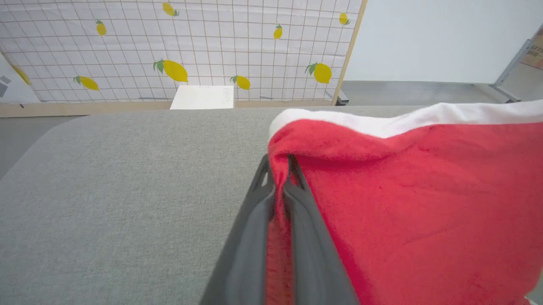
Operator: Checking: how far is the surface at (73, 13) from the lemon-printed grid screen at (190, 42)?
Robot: 0.359 m
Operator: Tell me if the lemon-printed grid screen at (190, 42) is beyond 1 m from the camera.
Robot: No
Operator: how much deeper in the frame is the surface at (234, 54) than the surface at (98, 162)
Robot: 0.492 m
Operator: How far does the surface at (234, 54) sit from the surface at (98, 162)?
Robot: 0.617 m
